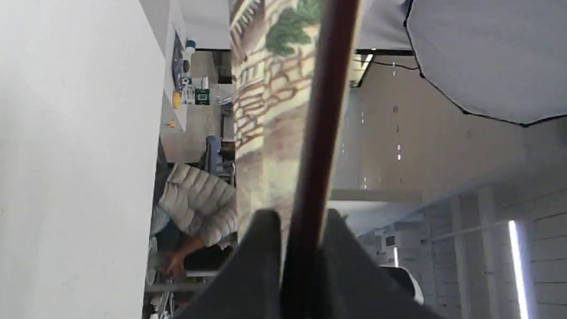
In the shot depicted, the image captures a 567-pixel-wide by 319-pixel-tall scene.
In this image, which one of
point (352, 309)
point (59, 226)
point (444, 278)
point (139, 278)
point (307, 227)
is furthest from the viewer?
point (444, 278)

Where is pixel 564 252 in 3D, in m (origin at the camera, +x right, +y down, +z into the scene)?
(2.509, 0.831, 4.422)

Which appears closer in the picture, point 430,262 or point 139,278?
point 139,278

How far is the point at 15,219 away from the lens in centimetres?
33.9

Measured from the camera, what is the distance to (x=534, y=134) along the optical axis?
467.2cm

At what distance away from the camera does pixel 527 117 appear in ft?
7.658

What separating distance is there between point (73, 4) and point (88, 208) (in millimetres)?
195

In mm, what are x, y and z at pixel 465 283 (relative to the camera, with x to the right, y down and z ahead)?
(1970, 1337, 5372)

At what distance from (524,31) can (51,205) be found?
2623 millimetres

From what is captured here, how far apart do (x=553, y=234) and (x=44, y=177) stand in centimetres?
495.9

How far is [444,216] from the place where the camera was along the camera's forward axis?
5.675 meters

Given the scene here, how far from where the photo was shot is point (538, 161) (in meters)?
4.637

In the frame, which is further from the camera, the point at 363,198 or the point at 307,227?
the point at 363,198

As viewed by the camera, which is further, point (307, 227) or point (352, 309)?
point (307, 227)

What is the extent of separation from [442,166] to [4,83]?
5673 mm

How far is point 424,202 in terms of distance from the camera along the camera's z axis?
5904 mm

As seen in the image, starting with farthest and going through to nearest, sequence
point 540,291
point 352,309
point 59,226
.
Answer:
1. point 540,291
2. point 59,226
3. point 352,309

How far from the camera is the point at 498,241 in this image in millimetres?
5056

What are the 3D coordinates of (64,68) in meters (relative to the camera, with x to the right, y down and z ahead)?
(-0.184, -0.077, 0.408)

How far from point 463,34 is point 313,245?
2.647m

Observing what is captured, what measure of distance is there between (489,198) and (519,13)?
303.5 cm

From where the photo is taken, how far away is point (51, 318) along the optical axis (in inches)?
16.07

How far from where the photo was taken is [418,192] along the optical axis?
599.8 centimetres
